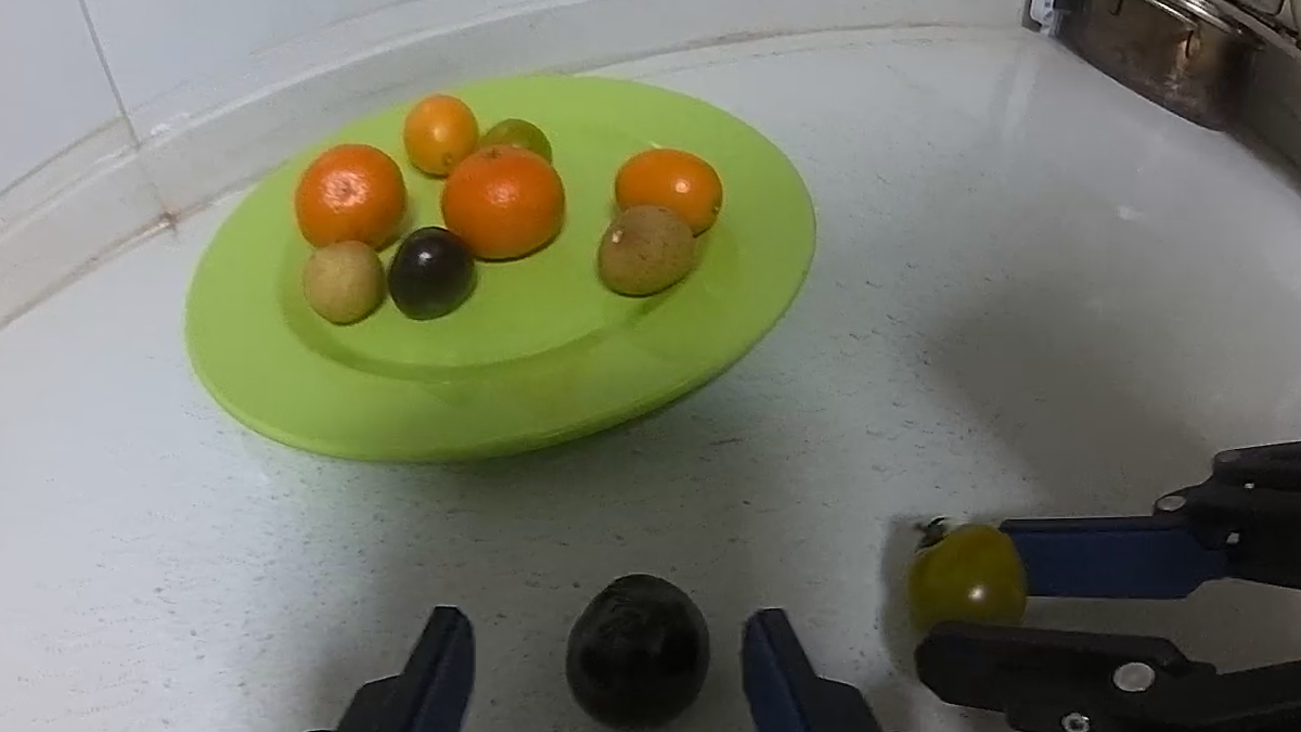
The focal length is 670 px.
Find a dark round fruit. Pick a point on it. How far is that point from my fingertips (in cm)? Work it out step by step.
Where the fingertips would meet: pixel (605, 627), depth ≈ 13.1 cm
Dark round fruit: pixel (638, 650), depth ≈ 11.4 cm
Ahead = object depth − fingertip depth = 11.4 − 13.1 = -1.7 cm
Right of the fingertips ≈ 0.6 cm
Down from the fingertips ≈ 0.0 cm
Total distance = √(ahead² + right² + down²) = √((-1.7)² + 0.6² + 0.0²) = 1.8 cm
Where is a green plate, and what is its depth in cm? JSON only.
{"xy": [703, 359], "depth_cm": 16.2}
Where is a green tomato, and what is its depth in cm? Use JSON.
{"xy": [966, 577], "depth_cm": 11.6}
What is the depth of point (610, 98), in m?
0.260
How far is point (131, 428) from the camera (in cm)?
18.5
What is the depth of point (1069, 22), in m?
0.403
